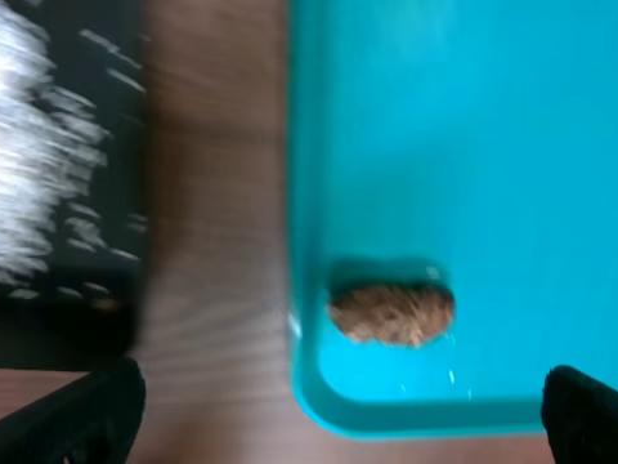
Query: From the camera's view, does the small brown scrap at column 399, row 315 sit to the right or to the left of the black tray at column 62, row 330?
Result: right
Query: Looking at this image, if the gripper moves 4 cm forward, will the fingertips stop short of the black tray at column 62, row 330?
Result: yes
